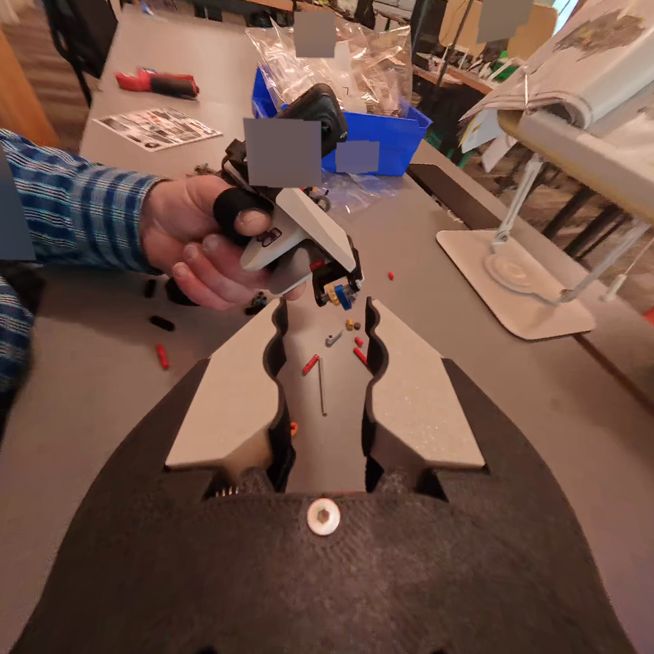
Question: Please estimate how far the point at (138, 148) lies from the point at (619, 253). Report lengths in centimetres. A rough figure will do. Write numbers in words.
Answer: Sixty-nine centimetres

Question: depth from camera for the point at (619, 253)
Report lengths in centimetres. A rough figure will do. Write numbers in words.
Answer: Thirty centimetres

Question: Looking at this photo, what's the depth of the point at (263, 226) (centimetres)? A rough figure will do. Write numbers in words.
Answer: Seventeen centimetres

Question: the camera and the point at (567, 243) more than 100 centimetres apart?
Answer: Yep

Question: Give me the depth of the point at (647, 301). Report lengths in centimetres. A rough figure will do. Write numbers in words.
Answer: One hundred ninety-six centimetres

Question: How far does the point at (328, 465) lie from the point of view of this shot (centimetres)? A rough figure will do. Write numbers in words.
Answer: Twenty-two centimetres

